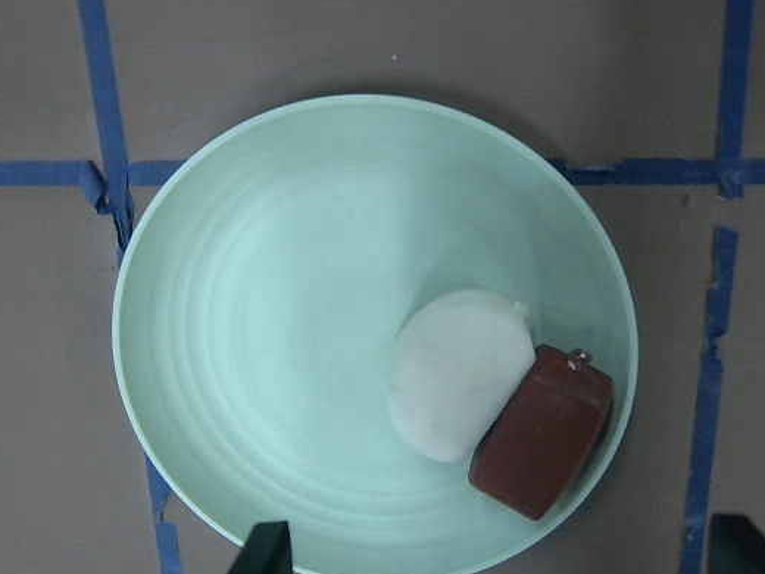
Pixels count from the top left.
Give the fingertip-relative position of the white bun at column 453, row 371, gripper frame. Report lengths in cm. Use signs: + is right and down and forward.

[-0.9, -1.7, +9.8]

